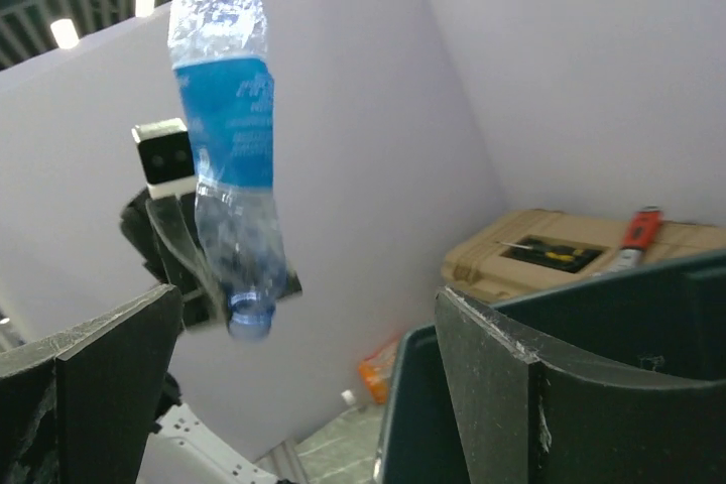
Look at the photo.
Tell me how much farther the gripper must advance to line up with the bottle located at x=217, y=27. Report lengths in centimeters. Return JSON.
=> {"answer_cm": 12.9}
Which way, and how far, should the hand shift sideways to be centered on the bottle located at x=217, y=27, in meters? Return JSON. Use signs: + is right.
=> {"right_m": -0.046}
